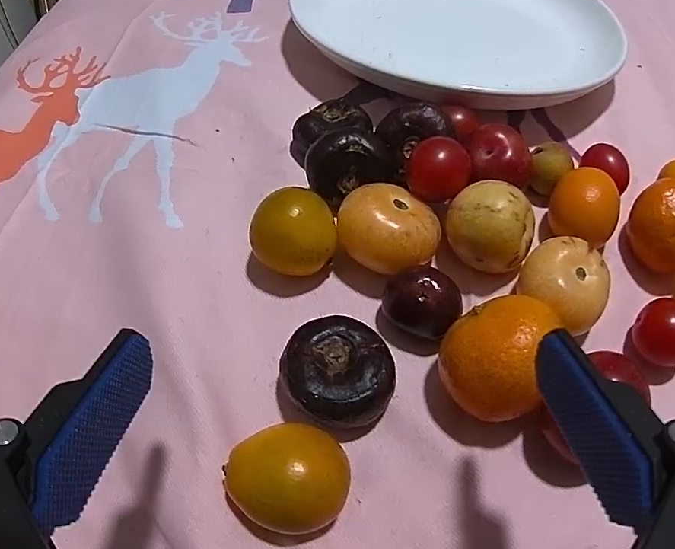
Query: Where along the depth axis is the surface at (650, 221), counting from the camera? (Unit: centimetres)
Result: 18.4
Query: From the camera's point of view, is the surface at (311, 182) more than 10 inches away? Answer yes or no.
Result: no
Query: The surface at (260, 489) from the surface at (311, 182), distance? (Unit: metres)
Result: 0.140
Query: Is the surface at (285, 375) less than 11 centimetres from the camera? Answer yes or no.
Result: no
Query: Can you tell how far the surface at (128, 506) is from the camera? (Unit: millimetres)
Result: 147
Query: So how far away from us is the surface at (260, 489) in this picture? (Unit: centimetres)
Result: 12.9
